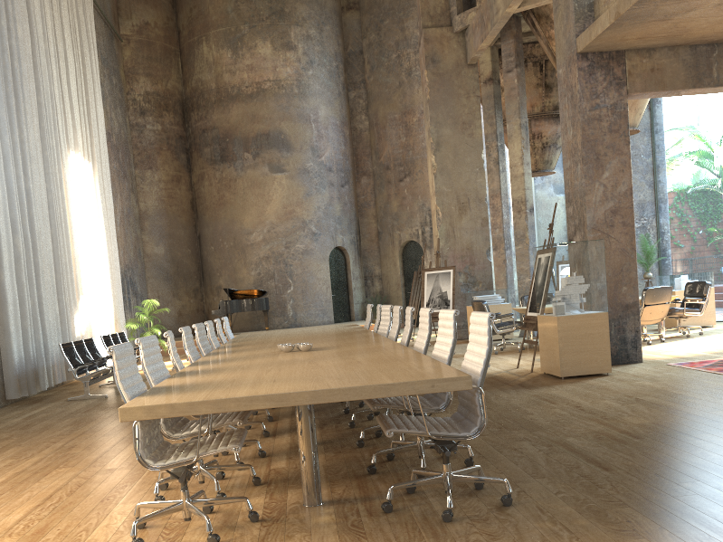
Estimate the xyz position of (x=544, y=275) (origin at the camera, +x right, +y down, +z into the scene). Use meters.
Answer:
(11.40, 0.33, 50.19)

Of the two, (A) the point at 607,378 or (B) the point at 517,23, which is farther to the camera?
(B) the point at 517,23

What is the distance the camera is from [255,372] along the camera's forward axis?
4700 mm

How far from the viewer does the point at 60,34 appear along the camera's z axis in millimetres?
16027

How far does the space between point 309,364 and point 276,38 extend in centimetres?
1982

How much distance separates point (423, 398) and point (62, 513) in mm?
2412

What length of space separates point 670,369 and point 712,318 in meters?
6.31

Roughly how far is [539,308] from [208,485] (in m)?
45.4

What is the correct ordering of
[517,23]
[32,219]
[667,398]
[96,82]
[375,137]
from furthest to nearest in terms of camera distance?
[375,137], [96,82], [517,23], [32,219], [667,398]

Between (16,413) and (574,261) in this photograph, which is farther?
(574,261)

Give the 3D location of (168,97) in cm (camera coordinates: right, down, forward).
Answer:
(-572, -511, 2411)

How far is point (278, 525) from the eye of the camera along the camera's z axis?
4.06 meters

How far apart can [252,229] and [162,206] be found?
2802 millimetres

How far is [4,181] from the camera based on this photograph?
38.6 feet

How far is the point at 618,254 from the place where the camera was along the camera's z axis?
33.0ft

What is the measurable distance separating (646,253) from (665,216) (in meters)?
14.6

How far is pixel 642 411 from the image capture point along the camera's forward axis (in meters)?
6.58

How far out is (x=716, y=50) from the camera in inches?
403

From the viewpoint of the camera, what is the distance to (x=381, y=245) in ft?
82.4

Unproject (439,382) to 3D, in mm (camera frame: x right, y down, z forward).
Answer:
(355, 507, 3599)

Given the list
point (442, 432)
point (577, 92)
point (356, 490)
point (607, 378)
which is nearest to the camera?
point (442, 432)

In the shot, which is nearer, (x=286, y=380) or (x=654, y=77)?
(x=286, y=380)

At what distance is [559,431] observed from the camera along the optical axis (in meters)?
6.01
